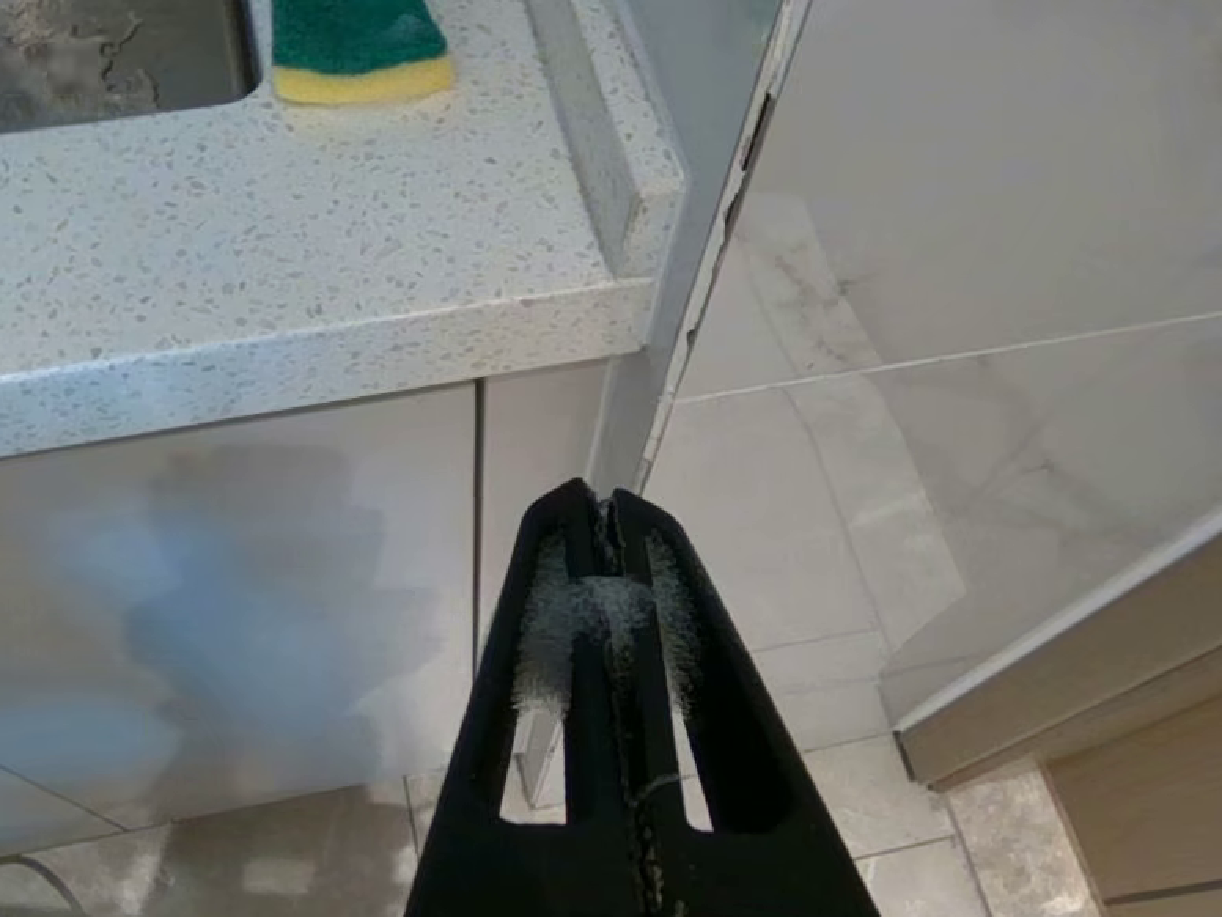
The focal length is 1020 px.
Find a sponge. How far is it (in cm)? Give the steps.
Position in the image: (356, 46)
Opposite edges: (272, 48), (445, 48)
Size in the image = 445 - 272 = 173 px
Actual size ≈ 5.7 cm
Depth = focal length * actual size / size in the image = 1020 * 5.7 / 173 = 33.6 cm
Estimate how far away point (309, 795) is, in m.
1.016
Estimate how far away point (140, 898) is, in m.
0.979
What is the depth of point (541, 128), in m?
0.332
